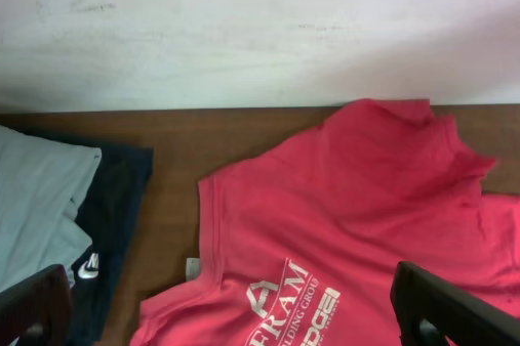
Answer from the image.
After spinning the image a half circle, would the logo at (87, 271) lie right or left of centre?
right
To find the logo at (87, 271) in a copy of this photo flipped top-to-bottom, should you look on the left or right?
left
